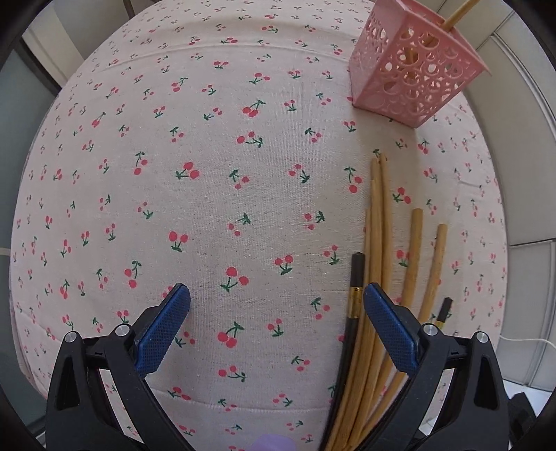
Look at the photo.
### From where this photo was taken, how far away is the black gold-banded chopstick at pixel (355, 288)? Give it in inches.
4.9

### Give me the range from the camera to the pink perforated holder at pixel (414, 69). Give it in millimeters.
90

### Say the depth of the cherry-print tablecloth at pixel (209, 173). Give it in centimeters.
12.9

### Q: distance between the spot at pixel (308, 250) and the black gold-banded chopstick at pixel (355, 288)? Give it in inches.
1.5

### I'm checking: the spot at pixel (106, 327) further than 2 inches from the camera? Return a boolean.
True

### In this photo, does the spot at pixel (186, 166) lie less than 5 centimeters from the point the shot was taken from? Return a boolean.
False

